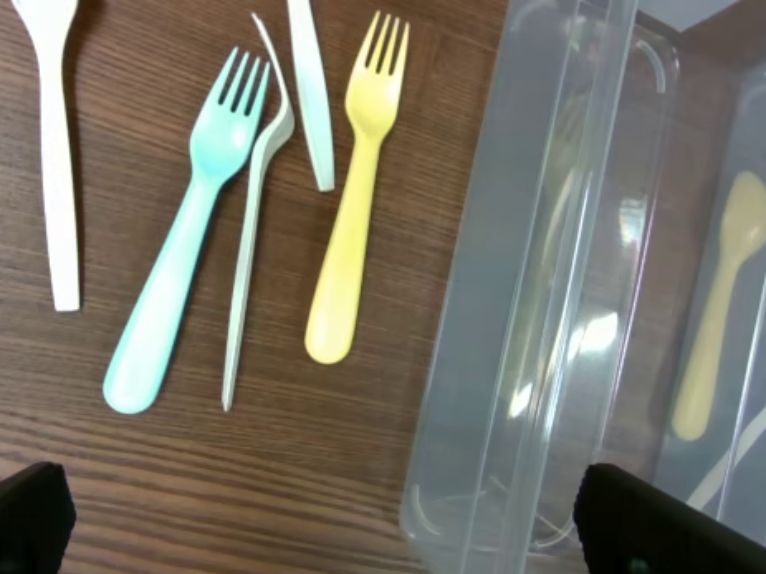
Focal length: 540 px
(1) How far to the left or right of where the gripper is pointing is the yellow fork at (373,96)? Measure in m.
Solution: Estimate: 0.021 m right.
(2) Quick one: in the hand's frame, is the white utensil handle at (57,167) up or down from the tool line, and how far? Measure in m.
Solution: The gripper should go 0.025 m up.
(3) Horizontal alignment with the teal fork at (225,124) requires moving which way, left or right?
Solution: Left, no doubt.
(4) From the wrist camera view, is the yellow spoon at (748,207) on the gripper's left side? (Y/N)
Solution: N
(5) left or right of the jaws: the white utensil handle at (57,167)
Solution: Confirmed: left.
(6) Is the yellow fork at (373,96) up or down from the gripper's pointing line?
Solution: You'd move up.
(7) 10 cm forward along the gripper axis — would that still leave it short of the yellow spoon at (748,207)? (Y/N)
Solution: Y
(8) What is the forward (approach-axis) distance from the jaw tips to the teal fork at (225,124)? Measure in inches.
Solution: 6.7 in in the pointing direction.
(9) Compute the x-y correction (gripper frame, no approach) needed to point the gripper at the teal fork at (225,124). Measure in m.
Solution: Go 0.044 m left and 0.038 m up.
